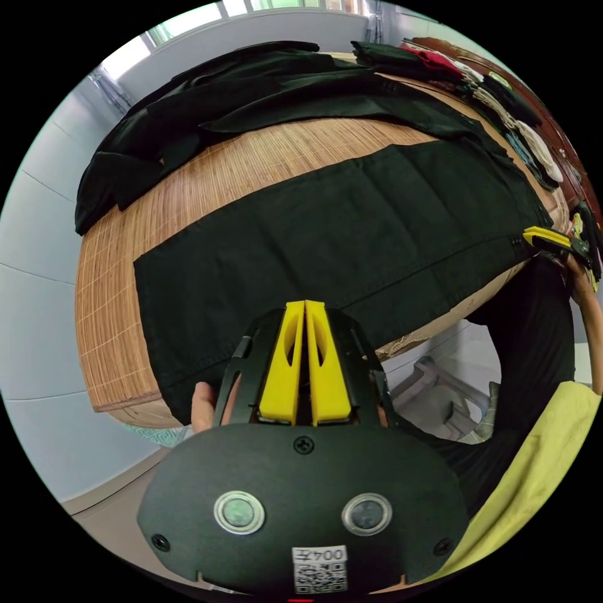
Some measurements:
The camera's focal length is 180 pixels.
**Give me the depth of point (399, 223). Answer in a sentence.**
The depth is 16.7 cm.

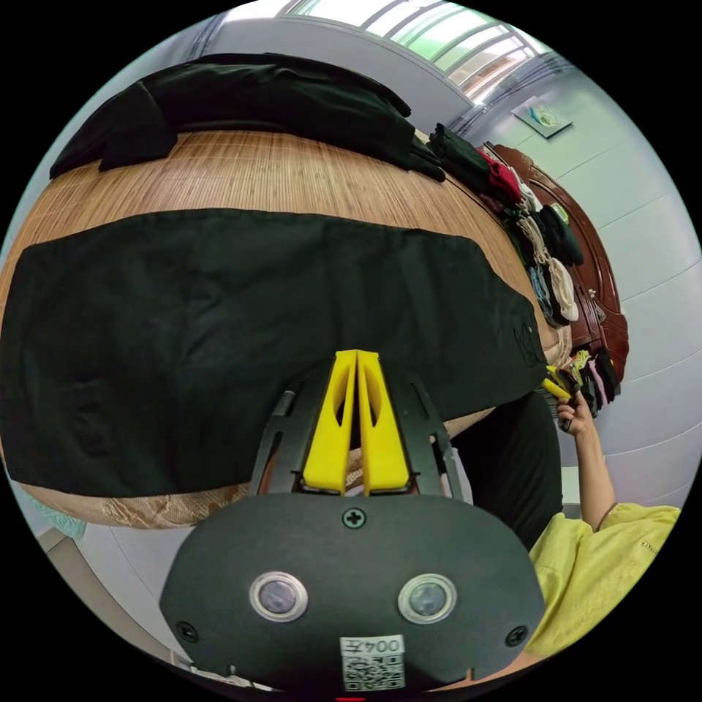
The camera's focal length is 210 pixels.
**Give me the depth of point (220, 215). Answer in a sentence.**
The depth is 14.5 cm.

